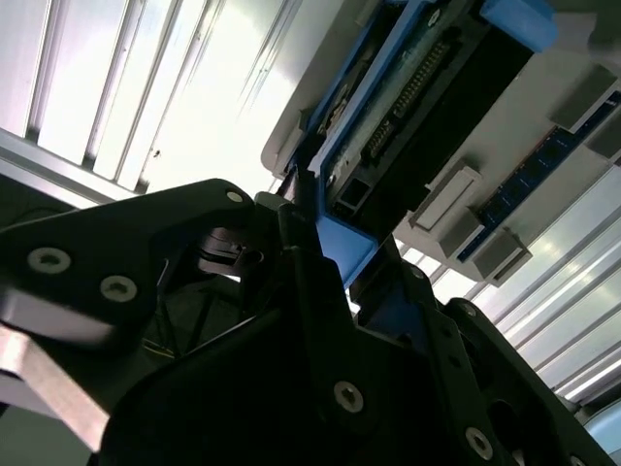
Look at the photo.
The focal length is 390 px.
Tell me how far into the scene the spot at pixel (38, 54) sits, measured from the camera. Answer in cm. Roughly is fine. 24 cm
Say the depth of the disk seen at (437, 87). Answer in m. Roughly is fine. 0.10 m
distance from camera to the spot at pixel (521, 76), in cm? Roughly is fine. 23 cm
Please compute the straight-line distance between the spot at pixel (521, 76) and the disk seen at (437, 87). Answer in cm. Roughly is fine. 18 cm
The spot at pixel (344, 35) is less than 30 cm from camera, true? yes
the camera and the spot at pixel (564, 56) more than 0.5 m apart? no
